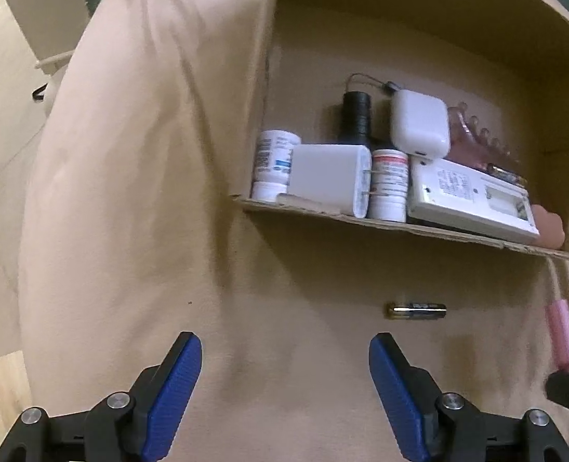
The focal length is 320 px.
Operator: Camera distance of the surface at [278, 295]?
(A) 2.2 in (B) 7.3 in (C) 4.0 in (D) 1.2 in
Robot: B
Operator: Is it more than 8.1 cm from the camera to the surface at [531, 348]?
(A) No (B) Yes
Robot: B
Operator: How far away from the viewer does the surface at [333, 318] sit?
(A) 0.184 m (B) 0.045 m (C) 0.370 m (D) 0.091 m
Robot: A
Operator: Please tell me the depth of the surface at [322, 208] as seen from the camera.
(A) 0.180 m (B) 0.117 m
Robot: A
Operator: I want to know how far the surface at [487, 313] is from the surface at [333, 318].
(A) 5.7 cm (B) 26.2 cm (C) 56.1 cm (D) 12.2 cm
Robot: D
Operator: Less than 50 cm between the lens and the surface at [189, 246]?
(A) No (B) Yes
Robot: B
